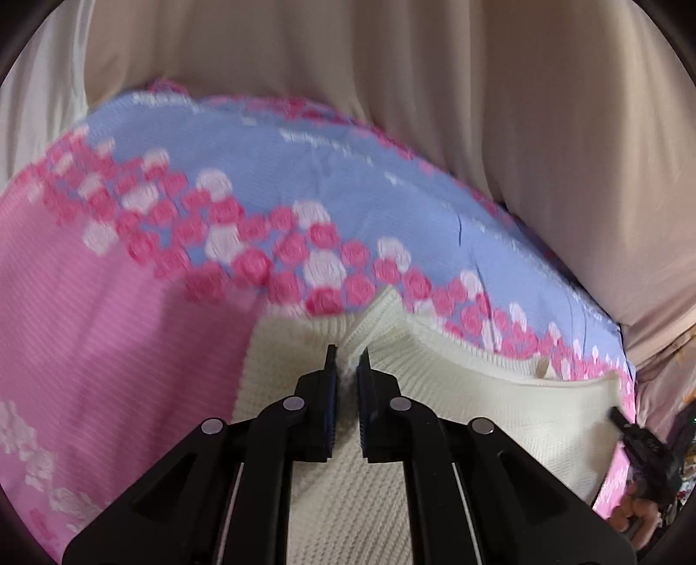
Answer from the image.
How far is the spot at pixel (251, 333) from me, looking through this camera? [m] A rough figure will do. About 0.18 meters.
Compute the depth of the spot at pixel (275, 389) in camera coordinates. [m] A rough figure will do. About 0.15 meters.
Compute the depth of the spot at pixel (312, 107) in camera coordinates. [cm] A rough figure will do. About 37 centimeters.
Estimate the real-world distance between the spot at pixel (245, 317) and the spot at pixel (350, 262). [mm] About 106 millimeters.
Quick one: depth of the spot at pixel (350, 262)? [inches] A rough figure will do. About 9 inches.
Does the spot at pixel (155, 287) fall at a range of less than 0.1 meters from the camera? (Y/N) N.
